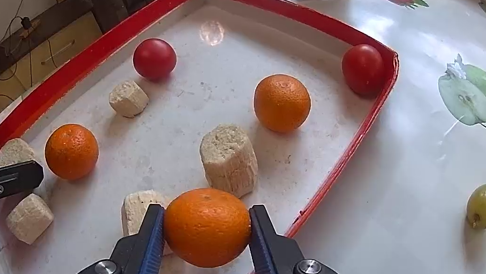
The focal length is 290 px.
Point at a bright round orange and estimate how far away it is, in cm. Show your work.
Pixel: (208, 227)
Endpoints: (164, 227), (250, 227)
Size in pixels = 250 - 164 = 86 px
True size: about 3.3 cm
Distance from the camera = focal length * true size / size in pixels = 290 * 3.3 / 86 = 11.1 cm
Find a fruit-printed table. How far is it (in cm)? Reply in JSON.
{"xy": [431, 153], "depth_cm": 14.7}
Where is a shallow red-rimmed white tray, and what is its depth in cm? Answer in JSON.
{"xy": [321, 148], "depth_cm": 16.6}
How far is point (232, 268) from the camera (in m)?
0.136
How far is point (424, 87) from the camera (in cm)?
17.8
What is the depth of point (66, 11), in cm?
152.9
